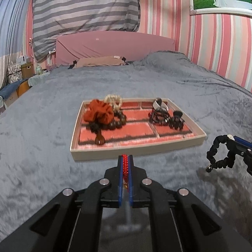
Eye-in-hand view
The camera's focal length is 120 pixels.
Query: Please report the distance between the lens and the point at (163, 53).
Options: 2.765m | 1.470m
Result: 1.470m
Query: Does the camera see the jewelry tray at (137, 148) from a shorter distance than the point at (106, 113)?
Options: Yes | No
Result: Yes
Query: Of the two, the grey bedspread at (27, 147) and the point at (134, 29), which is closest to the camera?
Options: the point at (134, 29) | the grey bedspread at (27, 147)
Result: the grey bedspread at (27, 147)
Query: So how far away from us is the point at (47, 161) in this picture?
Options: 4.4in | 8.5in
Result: 8.5in
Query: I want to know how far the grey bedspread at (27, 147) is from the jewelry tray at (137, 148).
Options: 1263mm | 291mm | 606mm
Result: 291mm
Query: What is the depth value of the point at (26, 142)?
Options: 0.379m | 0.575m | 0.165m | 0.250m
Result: 0.250m
